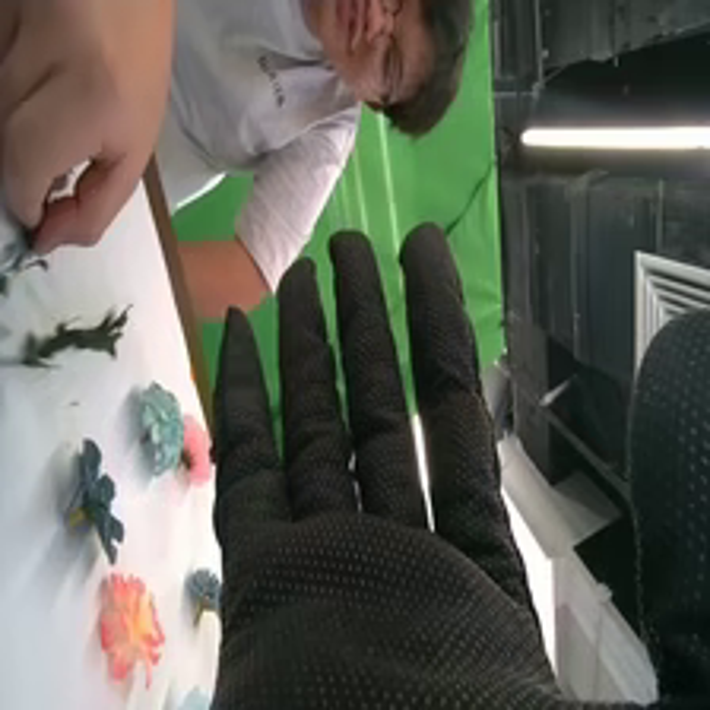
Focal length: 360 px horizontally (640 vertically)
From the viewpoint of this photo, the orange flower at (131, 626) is 0.22 metres away.
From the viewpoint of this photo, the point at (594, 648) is 2.54 metres away.
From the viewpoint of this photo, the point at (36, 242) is 0.21 metres away.
